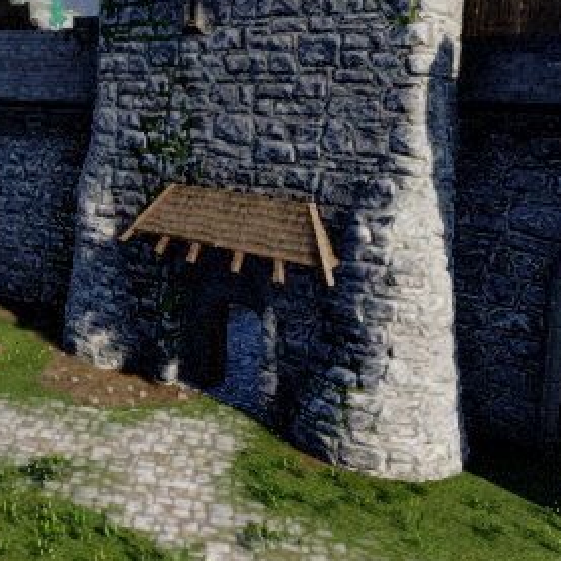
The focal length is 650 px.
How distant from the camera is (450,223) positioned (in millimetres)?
16308

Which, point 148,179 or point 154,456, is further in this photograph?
point 148,179

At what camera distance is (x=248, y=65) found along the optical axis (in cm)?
1637

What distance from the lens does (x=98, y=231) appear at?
1952 centimetres

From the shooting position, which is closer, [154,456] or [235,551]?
[235,551]

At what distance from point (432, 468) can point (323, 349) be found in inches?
131

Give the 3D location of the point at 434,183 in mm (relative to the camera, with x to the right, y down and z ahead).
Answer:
(3374, -2296, 15615)

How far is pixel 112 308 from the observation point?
19.8 meters

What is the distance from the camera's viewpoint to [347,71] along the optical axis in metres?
15.3

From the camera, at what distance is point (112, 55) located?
59.8ft

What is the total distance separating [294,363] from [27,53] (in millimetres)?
13854

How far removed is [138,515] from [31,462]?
2.93 m

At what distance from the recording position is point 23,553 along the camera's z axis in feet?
39.7

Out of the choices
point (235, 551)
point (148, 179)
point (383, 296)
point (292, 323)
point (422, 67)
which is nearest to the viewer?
point (235, 551)

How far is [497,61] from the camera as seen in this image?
16534 mm

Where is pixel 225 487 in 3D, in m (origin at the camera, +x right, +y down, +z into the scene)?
(-1.31, 4.29, 15.09)

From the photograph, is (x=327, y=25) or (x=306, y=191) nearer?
(x=327, y=25)

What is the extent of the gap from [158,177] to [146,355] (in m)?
5.39

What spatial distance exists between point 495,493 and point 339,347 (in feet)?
13.9

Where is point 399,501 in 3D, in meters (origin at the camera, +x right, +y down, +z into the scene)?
(2.17, 4.21, 14.91)

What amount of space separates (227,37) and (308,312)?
737cm

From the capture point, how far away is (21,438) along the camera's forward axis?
1557cm

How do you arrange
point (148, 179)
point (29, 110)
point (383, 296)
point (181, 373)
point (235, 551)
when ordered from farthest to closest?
point (29, 110), point (181, 373), point (148, 179), point (383, 296), point (235, 551)
